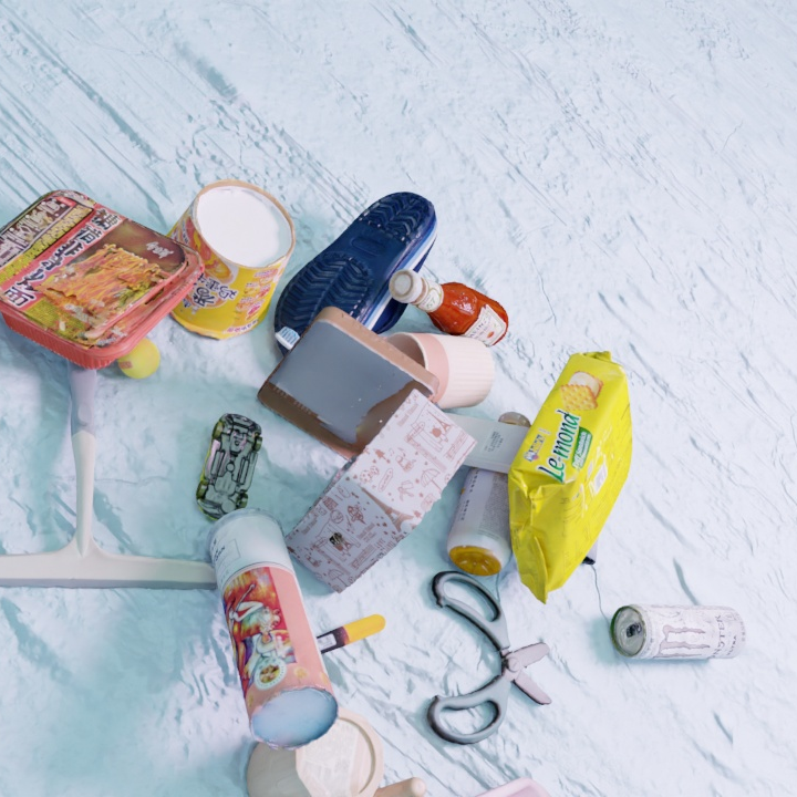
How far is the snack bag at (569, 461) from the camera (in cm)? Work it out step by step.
Edges: (625, 371), (520, 580)
Physical size across the view ~ 24.2 cm
Apparent size = sqrt((625 - 520)**2 + (580 - 371)**2) = 234 px
Focal length ~ 1020 px
Distance from the camera = focal length * physical size / apparent size = 1020 * 24.2 / 234 = 105.5 cm
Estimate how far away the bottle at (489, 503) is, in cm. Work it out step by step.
Edges: (505, 412), (481, 576)
Physical size across the view ~ 17.5 cm
Apparent size = sqrt((505 - 481)**2 + (576 - 412)**2) = 166 px
Distance from the camera = focal length * physical size / apparent size = 1020 * 17.5 / 166 = 107.5 cm
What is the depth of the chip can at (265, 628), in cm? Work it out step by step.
Edges: (230, 514), (303, 746)
Physical size across the view ~ 20.1 cm
Apparent size = sqrt((303 - 230)**2 + (746 - 514)**2) = 243 px
Distance from the camera = focal length * physical size / apparent size = 1020 * 20.1 / 243 = 84.4 cm
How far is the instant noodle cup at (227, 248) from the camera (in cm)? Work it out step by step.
Edges: (231, 179), (231, 337)
Physical size across the view ~ 16.1 cm
Apparent size = 337 - 179 = 158 px
Distance from the camera = focal length * physical size / apparent size = 1020 * 16.1 / 158 = 103.9 cm
